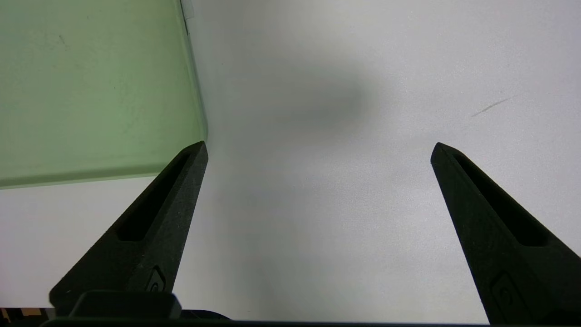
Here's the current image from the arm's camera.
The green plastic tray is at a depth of 23 centimeters.
